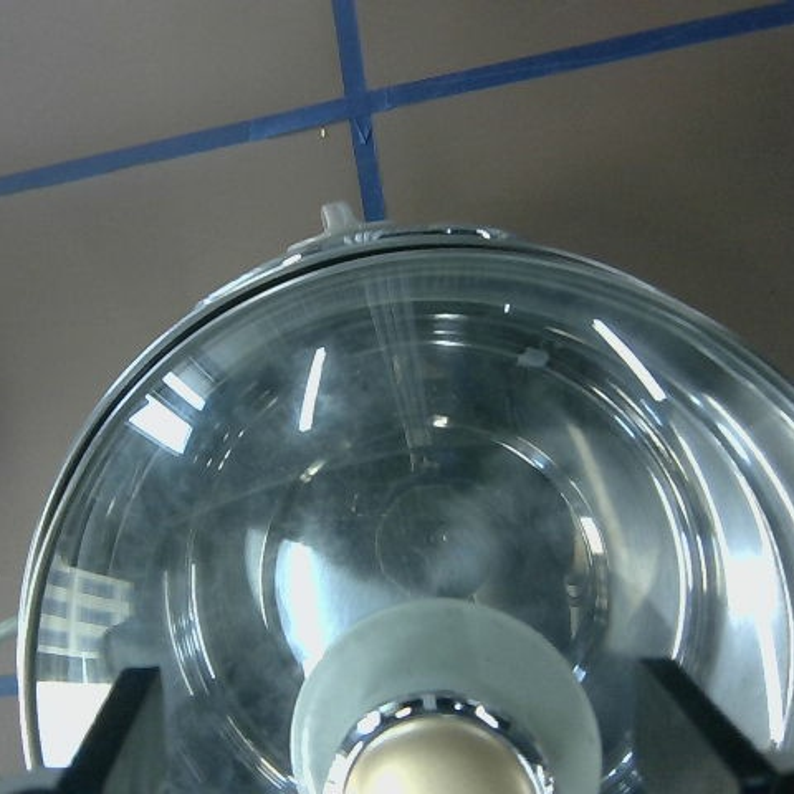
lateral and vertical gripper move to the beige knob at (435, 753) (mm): 6 right, then 4 down
